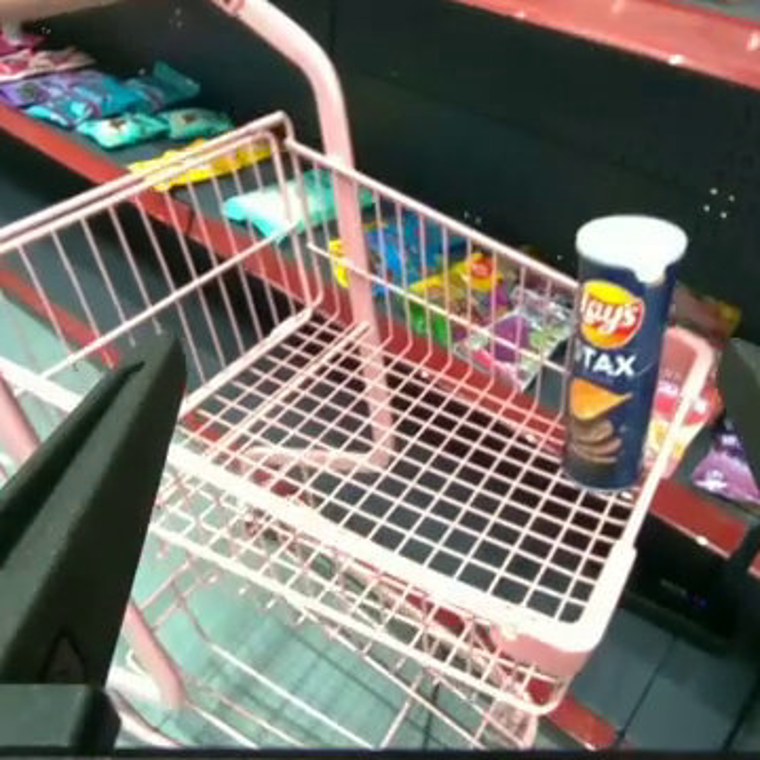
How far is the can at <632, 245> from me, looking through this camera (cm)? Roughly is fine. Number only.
44
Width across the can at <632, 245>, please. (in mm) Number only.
58
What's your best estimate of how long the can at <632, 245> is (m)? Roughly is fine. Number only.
0.21
